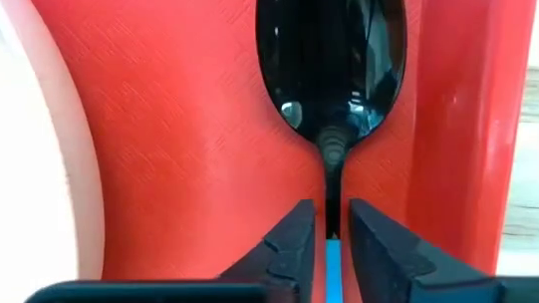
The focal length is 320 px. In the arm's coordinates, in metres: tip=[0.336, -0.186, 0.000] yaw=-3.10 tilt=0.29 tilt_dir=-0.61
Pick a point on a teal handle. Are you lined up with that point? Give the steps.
Teal handle: pixel (333, 250)
Where the gripper would land: (335, 211)
Gap right in the picture ≈ 0.000 m
Gap up in the picture ≈ -0.014 m
Picture right, in the arm's axes = (cos(yaw), sin(yaw)) = (cos(-3.10), sin(-3.10)) = (-0.999, -0.042)
Picture up, in the arm's axes = (-sin(yaw), cos(yaw)) = (0.042, -0.999)
Move = gap right × picture right + gap up × picture up = 0.000 × (-0.999, -0.042) + (-0.014) × (0.042, -0.999) = (-0.001, 0.014) m
New position = tip + move = (0.336, -0.186) + (-0.001, 0.014) = (0.335, -0.172) m
Length of the move = √((-0.001)² + 0.014²) = 0.014 m
Lined up (within 0.02 m)? 0.014 < 0.02, so yes
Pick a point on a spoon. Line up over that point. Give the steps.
Spoon: pixel (330, 46)
Where the gripper would land: (335, 211)
Gap right in the picture ≈ -0.001 m
Gap up in the picture ≈ 0.052 m
Picture right, in the arm's axes = (cos(yaw), sin(yaw)) = (cos(-3.10), sin(-3.10)) = (-0.999, -0.042)
Picture up, in the arm's axes = (-sin(yaw), cos(yaw)) = (0.042, -0.999)
Move = gap right × picture right + gap up × picture up = -0.001 × (-0.999, -0.042) + 0.052 × (0.042, -0.999) = (0.003, -0.052) m
New position = tip + move = (0.336, -0.186) + (0.003, -0.052) = (0.339, -0.238) m
Length of the move = √(0.003² + (-0.052)²) = 0.052 m
Lined up already (within 0.02 m)? 0.052 ≥ 0.02, so no
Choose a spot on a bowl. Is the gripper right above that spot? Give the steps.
Bowl: pixel (24, 155)
Where the gripper would land: (335, 211)
Gap right in the picture ≈ -0.120 m
Gap up in the picture ≈ 0.016 m
Picture right, in the arm's axes = (cos(yaw), sin(yaw)) = (cos(-3.10), sin(-3.10)) = (-0.999, -0.042)
Picture up, in the arm's axes = (-sin(yaw), cos(yaw)) = (0.042, -0.999)
Move = gap right × picture right + gap up × picture up = -0.120 × (-0.999, -0.042) + 0.016 × (0.042, -0.999) = (0.121, -0.011) m
New position = tip + move = (0.336, -0.186) + (0.121, -0.011) = (0.457, -0.197) m
Length of the move = √(0.121² + (-0.011)²) = 0.121 m
Lined up (within 0.02 m)? 0.121 ≥ 0.02, so no
